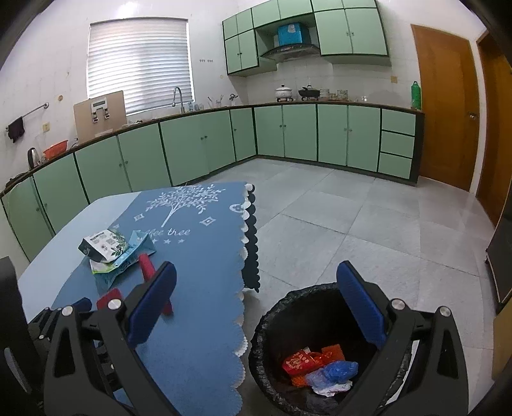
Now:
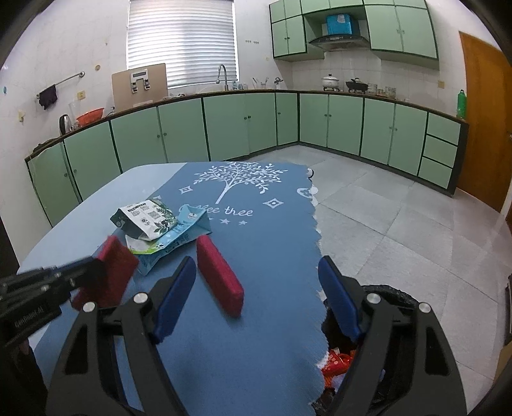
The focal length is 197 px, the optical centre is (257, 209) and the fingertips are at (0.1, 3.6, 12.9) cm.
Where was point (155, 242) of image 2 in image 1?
[112, 263]
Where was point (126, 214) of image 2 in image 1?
[89, 242]
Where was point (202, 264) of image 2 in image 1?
[144, 277]
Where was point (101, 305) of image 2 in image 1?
[79, 309]
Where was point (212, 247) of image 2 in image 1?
[149, 264]
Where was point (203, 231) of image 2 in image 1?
[149, 251]
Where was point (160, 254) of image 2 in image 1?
[116, 272]
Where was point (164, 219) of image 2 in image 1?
[118, 244]
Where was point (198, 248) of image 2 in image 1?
[141, 265]
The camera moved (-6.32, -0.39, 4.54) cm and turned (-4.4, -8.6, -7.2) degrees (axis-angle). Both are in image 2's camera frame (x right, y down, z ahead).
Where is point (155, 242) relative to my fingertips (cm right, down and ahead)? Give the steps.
Same point in image 1: (112, 263)
Lens distortion: too large to triangulate
Depth ≈ 22.5 cm
Right of the camera ≈ -13.0 cm
Down from the camera ≈ 4.2 cm
Offset = (right, down, depth) - fingertips = (-13.0, 4.2, 22.5) - (0.1, 3.6, 12.9) = (-13.1, 0.6, 9.6) cm
If I closed now, would that point be between the fingertips? no
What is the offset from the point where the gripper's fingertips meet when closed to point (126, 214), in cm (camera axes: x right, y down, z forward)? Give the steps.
Same point in image 1: (89, 242)
Lens distortion: too large to triangulate
Depth ≈ 22.8 cm
Right of the camera ≈ -18.0 cm
Down from the camera ≈ 0.6 cm
Offset = (right, down, depth) - fingertips = (-18.0, 0.6, 22.8) - (0.1, 3.6, 12.9) = (-18.1, -3.0, 9.9) cm
If I closed now, would that point be between the fingertips? no
